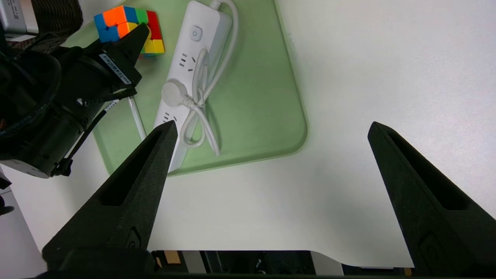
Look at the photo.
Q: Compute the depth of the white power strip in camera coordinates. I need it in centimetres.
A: about 29.8 centimetres
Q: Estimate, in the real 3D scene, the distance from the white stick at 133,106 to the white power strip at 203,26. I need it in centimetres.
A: about 19.2 centimetres
